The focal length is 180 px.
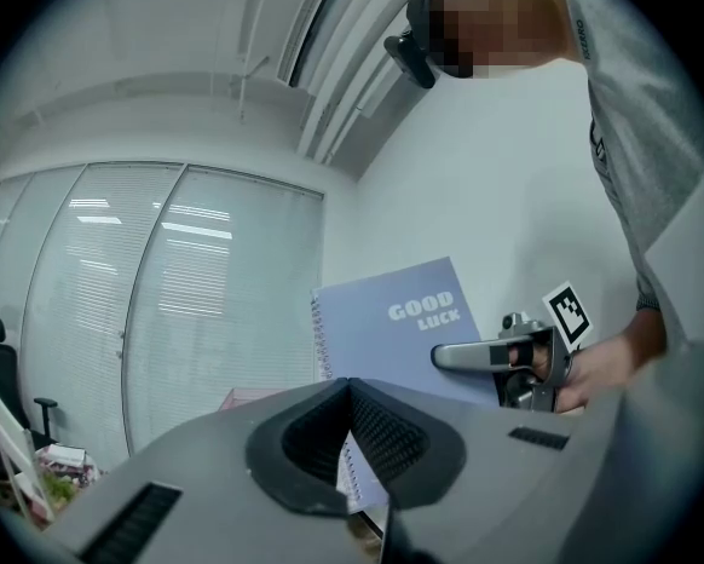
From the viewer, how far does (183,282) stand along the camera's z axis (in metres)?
0.772

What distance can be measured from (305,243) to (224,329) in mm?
723

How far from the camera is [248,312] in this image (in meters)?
0.906

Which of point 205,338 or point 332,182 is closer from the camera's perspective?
point 205,338

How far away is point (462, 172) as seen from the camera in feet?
2.204

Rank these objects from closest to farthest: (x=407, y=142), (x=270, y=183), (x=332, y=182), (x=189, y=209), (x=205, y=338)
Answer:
(x=205, y=338) → (x=189, y=209) → (x=407, y=142) → (x=270, y=183) → (x=332, y=182)

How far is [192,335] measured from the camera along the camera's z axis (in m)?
0.729

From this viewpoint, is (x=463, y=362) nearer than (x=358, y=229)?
Yes

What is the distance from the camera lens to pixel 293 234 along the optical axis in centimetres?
117.2

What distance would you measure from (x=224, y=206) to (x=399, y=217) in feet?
3.650

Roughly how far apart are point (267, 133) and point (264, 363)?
1837 millimetres

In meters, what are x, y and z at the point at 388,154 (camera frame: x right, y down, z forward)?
(0.280, -0.954, 1.207)

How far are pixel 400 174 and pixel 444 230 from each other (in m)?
0.568

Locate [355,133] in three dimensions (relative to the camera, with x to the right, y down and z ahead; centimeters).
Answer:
(4.5, -158.8, 166.5)

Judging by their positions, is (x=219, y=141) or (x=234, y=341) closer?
(x=234, y=341)

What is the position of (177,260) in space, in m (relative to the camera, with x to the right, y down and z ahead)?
(-0.974, -0.131, 0.778)

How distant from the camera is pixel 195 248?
848 millimetres

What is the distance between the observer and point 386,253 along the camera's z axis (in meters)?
1.077

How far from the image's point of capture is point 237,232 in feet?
3.279

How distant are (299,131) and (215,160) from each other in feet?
2.860

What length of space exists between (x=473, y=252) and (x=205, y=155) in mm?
1771

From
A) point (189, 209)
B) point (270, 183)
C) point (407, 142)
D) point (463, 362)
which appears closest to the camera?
point (463, 362)

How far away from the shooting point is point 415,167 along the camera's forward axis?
94.6cm
